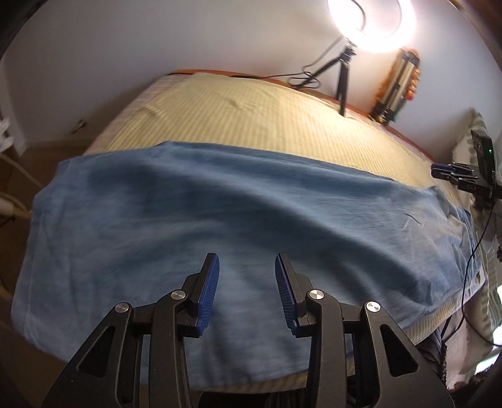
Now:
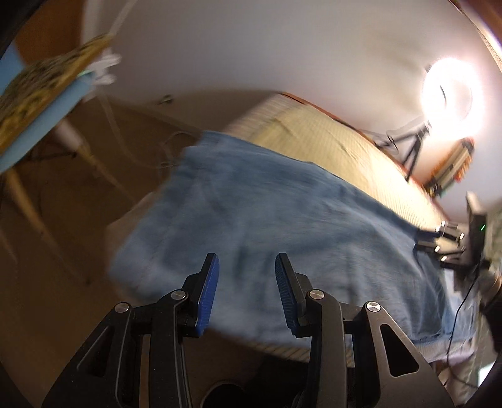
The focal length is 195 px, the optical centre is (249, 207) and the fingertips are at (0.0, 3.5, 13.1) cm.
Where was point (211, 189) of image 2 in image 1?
[46, 231]
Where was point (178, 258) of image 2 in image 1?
[37, 305]
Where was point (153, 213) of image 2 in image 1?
[23, 268]
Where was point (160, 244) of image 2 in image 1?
[27, 295]
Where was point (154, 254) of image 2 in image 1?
[26, 305]
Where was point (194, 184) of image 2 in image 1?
[39, 230]
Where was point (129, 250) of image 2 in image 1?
[15, 305]
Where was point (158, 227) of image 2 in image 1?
[25, 279]
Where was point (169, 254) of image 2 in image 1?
[32, 304]
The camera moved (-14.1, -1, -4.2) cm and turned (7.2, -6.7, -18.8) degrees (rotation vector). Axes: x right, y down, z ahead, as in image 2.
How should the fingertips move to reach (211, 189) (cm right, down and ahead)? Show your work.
In image 1: (46, 231)
Lens distortion: too large to triangulate
Depth by eye ≈ 18.4 cm
Right of the camera = (x - centre x) * depth / focal length = (211 - 249) * 18.4 / 195 = -3.6 cm
Down from the camera = (y - centre y) * depth / focal length = (189 - 207) * 18.4 / 195 = -1.7 cm
Offset = (right, down, depth) - fingertips = (-3.6, -1.7, 18.4) - (0.0, 3.5, 13.1) = (-3.6, -5.2, 5.3) cm
Would closing now pinch that exact spot? no
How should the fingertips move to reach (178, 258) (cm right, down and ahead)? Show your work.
In image 1: (37, 305)
Lens distortion: too large to triangulate
Depth by eye ≈ 13.7 cm
Right of the camera ≈ -5.4 cm
Down from the camera ≈ 3.9 cm
Offset = (right, down, depth) - fingertips = (-5.4, 3.9, 13.7) - (0.0, 3.5, 13.1) = (-5.4, 0.4, 0.6) cm
Would closing now pinch that exact spot? no
